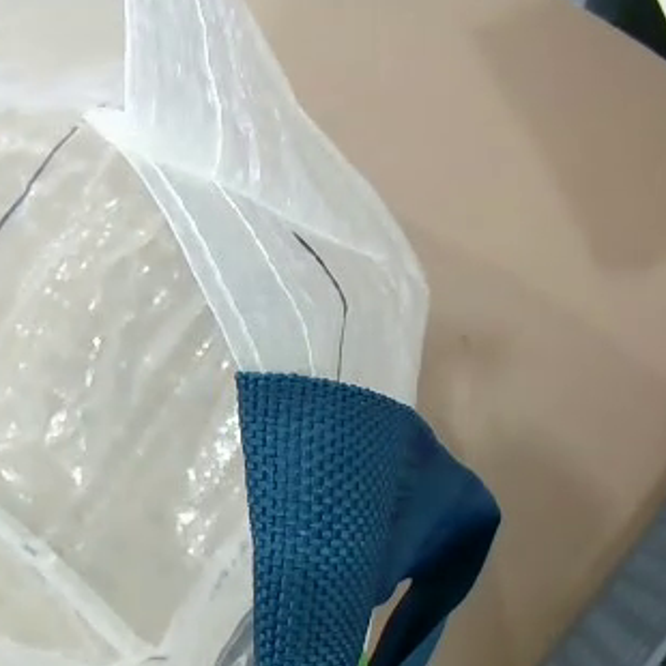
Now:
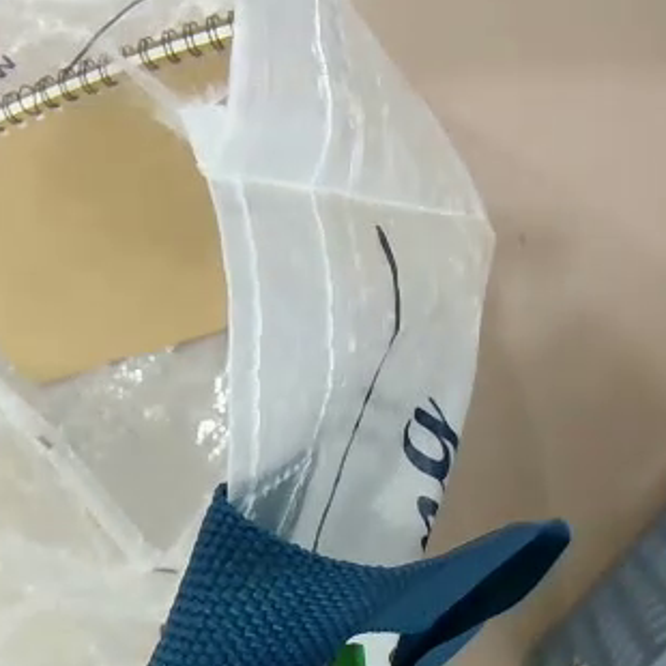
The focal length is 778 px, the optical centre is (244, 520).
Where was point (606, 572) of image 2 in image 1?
[554, 646]
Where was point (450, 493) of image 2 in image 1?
hidden
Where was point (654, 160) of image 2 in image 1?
[585, 257]
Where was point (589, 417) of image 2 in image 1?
[531, 502]
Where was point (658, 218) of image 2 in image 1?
[590, 311]
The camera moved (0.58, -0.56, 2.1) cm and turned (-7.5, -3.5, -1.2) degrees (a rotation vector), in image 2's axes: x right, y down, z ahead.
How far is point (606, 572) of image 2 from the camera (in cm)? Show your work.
Match in image 1: (554, 646)
Lens distortion: too large to triangulate
Depth by eye ≈ 34.4 cm
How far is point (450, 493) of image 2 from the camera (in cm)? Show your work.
Match in image 1: hidden, so can't triangulate
Depth by eye ≈ 35.5 cm
